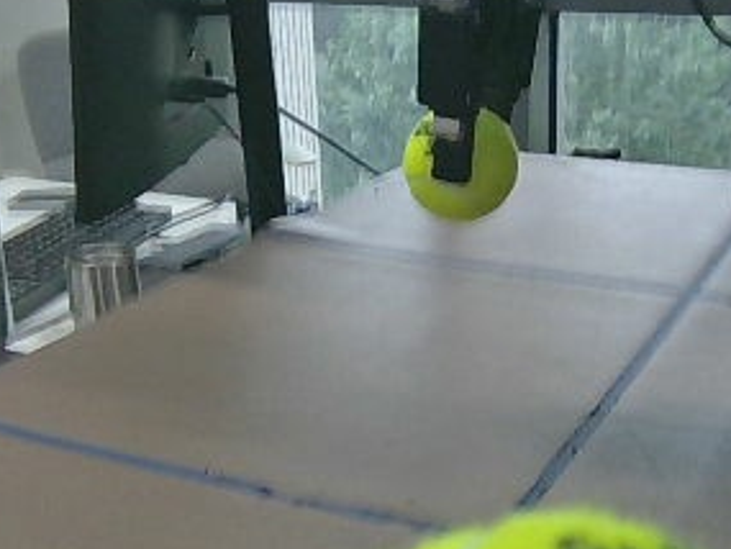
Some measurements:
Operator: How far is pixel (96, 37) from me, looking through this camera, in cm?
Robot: 101.3cm.
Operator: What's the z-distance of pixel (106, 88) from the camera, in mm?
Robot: 1039mm.
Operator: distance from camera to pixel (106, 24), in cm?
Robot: 102.8cm.
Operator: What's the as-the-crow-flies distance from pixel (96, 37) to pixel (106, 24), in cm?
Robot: 2.1cm.
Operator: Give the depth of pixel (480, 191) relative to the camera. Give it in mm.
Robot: 657mm.
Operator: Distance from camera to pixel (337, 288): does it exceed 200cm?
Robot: No.
